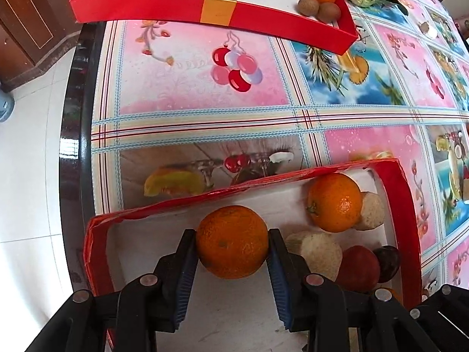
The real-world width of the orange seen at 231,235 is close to 3 centimetres.
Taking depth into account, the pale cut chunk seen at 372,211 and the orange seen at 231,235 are 9 centimetres apart.
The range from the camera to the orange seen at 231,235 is 10 centimetres.
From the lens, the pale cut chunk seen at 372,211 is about 13 centimetres away.
